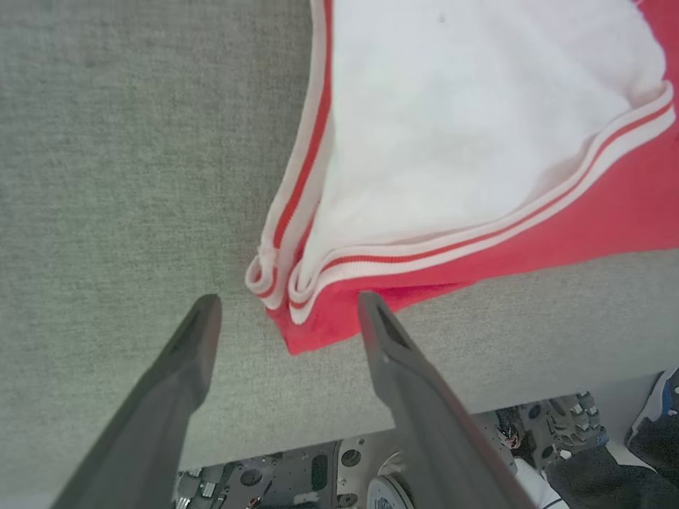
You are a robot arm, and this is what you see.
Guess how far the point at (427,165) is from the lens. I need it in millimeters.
121 mm.

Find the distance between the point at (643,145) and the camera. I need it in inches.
5.8 in.

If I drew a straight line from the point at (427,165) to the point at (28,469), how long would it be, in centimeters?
20.9 cm.

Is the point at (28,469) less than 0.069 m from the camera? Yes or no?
No.

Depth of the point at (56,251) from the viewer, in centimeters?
10.4 cm.

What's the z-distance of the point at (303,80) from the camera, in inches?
4.3 in.

